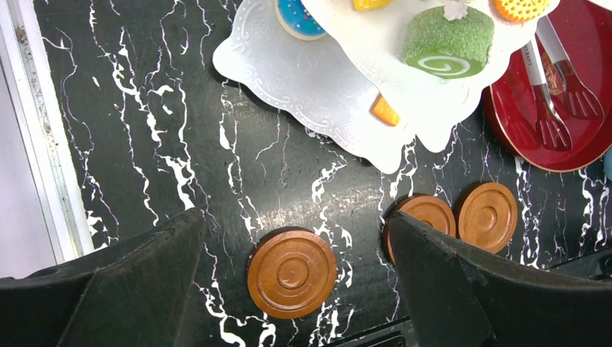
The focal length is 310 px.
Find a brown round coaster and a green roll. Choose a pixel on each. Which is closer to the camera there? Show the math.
Brown round coaster: pixel (291, 267), depth ≈ 37.6 cm
Green roll: pixel (447, 46), depth ≈ 21.4 cm
Comparison: 21.4 < 37.6
Closer to the camera: green roll
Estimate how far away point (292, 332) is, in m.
0.393
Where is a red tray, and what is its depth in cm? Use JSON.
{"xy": [581, 21], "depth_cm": 47.1}
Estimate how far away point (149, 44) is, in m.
0.312
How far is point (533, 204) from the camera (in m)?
0.488
